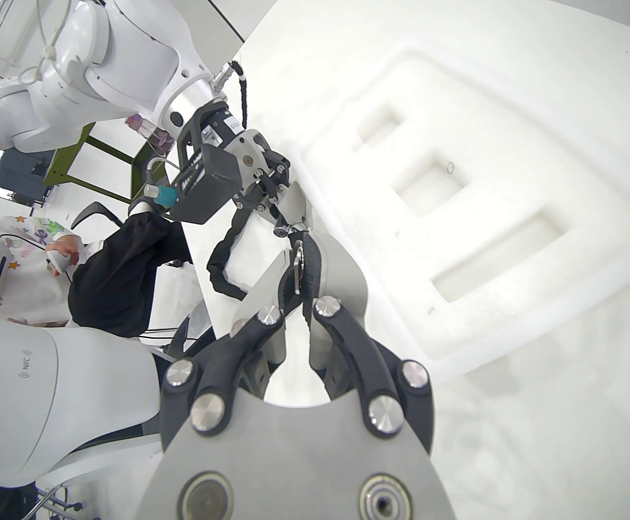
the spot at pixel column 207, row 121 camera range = 9.4 inches
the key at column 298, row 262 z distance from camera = 4.6 inches
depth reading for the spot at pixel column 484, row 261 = 6.9 inches
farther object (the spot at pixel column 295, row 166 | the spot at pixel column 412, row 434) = The spot at pixel column 295, row 166
